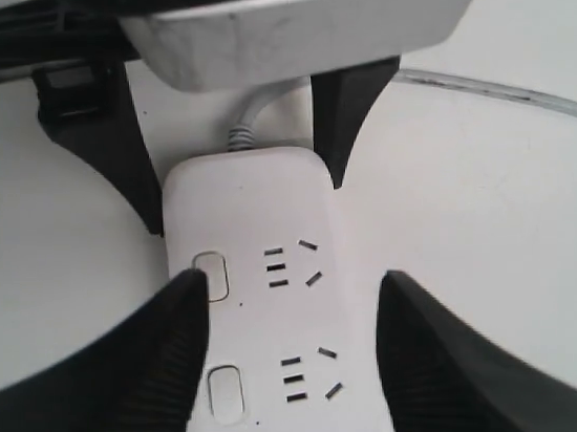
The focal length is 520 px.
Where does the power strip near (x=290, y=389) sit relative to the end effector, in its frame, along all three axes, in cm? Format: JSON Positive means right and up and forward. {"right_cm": 0.0, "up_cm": -5.9, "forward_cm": 4.9}
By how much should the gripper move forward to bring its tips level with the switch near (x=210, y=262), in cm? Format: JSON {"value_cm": 7.5}
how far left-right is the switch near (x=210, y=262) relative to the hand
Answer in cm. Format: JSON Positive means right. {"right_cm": -3.0}
